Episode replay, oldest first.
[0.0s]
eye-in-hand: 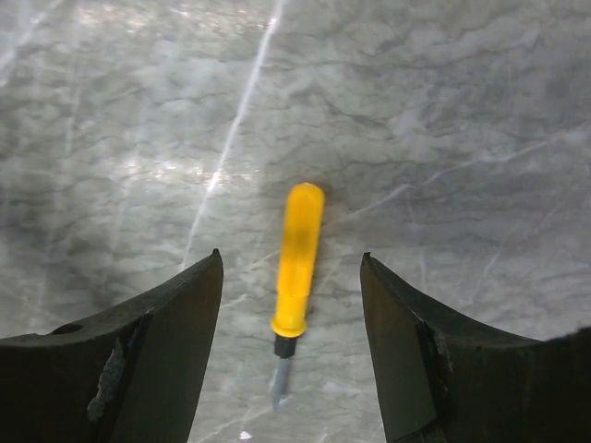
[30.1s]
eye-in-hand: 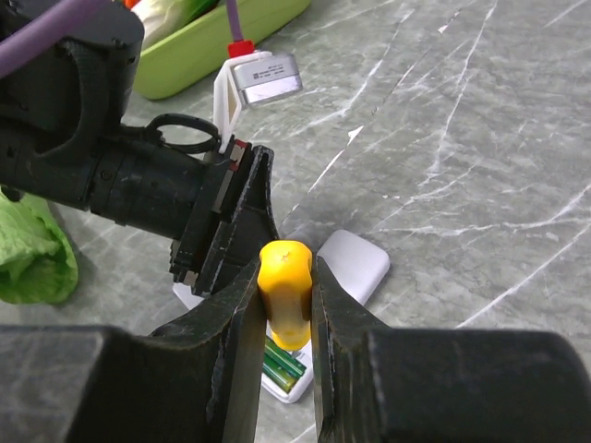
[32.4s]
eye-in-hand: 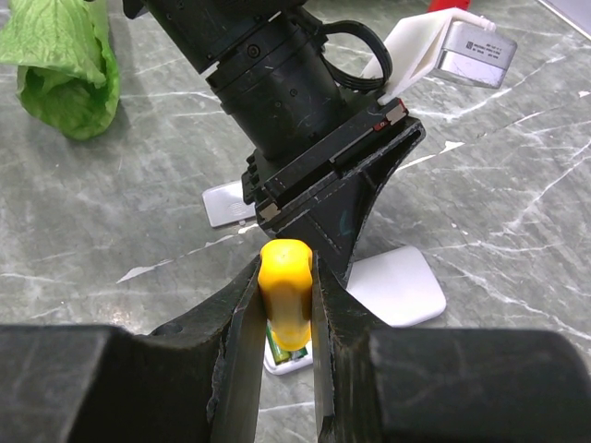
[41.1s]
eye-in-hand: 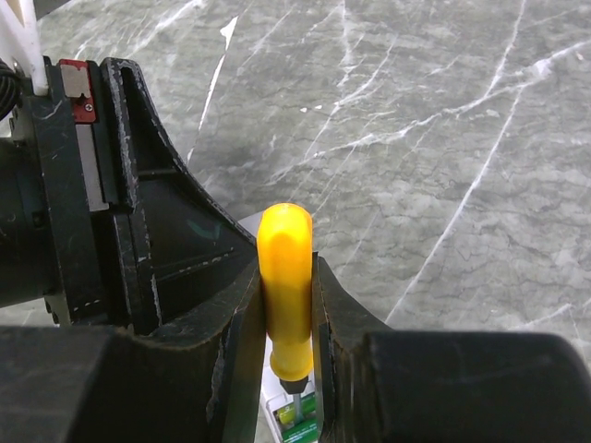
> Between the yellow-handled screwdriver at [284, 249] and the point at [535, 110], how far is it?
0.232 m
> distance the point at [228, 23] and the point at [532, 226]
0.261 m
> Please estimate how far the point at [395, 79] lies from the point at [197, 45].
0.150 m
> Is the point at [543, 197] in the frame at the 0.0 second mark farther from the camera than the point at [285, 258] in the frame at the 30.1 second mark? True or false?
true
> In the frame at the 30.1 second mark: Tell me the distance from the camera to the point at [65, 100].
0.166 m
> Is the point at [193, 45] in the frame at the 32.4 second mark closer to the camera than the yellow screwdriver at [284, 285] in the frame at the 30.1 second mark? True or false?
false
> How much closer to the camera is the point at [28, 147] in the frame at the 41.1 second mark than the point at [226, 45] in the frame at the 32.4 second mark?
0.051 m
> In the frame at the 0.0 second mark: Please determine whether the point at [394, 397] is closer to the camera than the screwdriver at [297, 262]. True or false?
true
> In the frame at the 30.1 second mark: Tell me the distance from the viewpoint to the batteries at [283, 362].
0.259 m
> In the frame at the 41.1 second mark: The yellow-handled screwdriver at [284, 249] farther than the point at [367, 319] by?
0.036 m
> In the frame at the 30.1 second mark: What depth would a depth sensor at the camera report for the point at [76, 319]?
0.346 m
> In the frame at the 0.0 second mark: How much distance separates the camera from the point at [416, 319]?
0.084 m
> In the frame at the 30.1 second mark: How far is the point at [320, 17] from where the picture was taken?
0.533 m
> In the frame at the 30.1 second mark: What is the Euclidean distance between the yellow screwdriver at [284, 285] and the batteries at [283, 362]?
0.167 m
